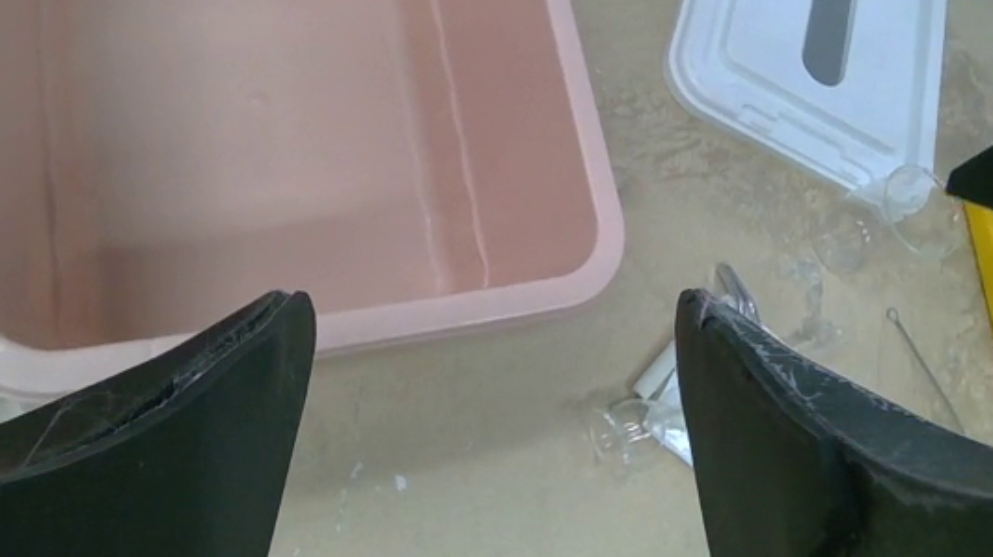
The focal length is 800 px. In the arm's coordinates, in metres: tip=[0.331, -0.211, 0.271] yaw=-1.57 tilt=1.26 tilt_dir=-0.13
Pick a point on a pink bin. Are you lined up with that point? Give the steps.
Pink bin: pixel (261, 95)
Going straight down, the gripper lands at: (308, 432)
Error right in the image ≈ -0.042 m
Error up in the image ≈ 0.161 m
Image right, in the arm's axes = (cos(yaw), sin(yaw)) = (cos(-1.57), sin(-1.57)) = (0.001, -1.000)
Image up, in the arm's axes = (-sin(yaw), cos(yaw)) = (1.000, 0.001)
Move = error right × image right + error up × image up = -0.042 × (0.001, -1.000) + 0.161 × (1.000, 0.001) = (0.161, 0.042) m
Goal = tip + move = (0.331, -0.211) + (0.161, 0.042) = (0.492, -0.169) m
Distance to move = √(0.161² + 0.042²) = 0.166 m
Lined up (within 0.02 m)? 0.166 ≥ 0.02, so no
